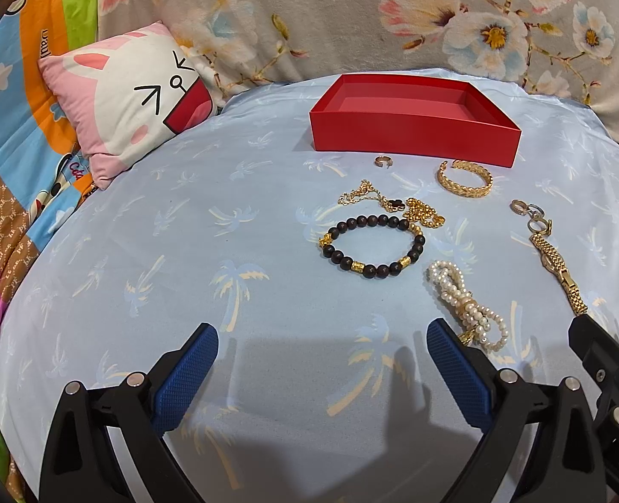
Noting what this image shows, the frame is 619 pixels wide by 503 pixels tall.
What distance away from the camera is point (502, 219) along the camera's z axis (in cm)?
17.7

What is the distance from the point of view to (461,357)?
7.7 centimetres

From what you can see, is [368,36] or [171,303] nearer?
[171,303]

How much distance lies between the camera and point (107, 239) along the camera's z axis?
0.785ft

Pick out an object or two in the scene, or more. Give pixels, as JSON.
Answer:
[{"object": "dark bead bracelet", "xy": [374, 247]}, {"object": "colourful quilt", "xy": [17, 140]}, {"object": "small ring", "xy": [382, 162]}, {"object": "pearl strand", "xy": [466, 307]}, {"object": "gold chain", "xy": [423, 217]}, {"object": "gold watch", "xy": [555, 264]}]

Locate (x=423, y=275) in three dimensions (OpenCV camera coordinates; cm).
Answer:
(7.2, 1.5, 15.5)

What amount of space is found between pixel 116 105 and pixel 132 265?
0.36 metres

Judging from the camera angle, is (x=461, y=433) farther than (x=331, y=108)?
No

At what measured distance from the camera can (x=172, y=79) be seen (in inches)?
16.27

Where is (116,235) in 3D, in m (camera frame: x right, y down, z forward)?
(-0.220, -0.017, 0.240)

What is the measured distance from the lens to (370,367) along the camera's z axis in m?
0.12

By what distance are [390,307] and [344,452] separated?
84mm

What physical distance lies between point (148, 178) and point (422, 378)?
1.336 feet

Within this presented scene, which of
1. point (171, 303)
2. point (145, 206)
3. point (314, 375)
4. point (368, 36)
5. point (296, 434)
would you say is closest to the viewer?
point (296, 434)

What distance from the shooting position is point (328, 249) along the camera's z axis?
0.571ft

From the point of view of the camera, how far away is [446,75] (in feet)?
1.42

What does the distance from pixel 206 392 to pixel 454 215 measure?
0.21 m

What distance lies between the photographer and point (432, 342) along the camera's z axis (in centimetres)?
10.3
